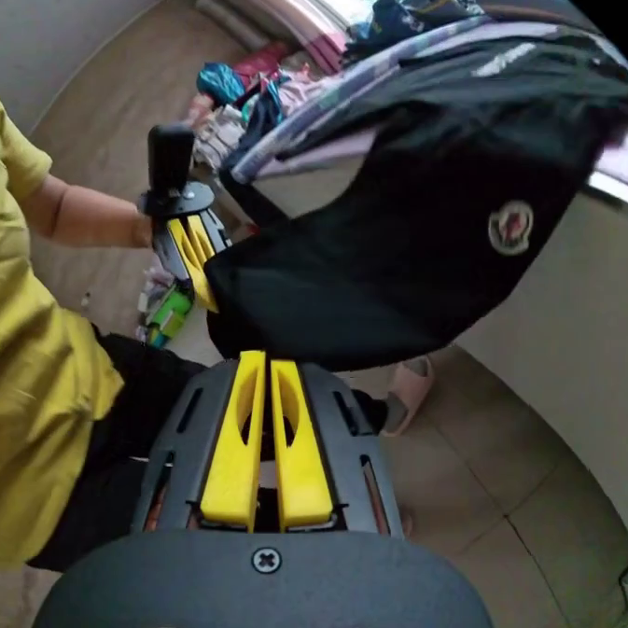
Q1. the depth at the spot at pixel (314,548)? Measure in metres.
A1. Roughly 0.039 metres.

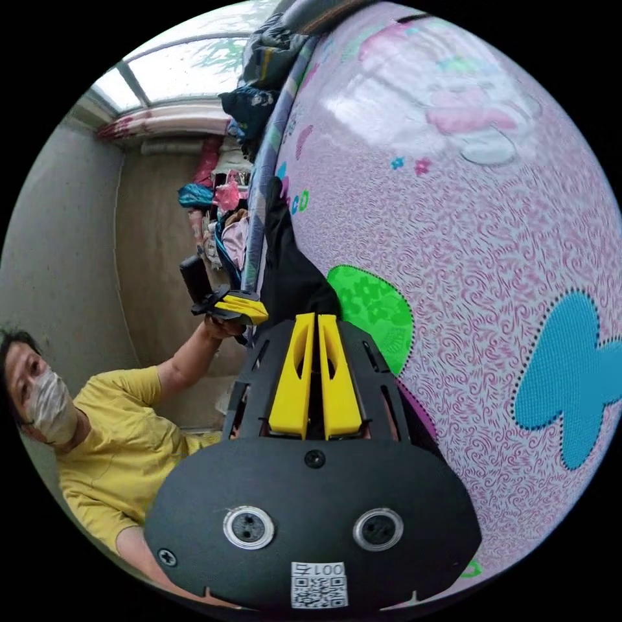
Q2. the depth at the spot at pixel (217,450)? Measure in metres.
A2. Roughly 0.044 metres.

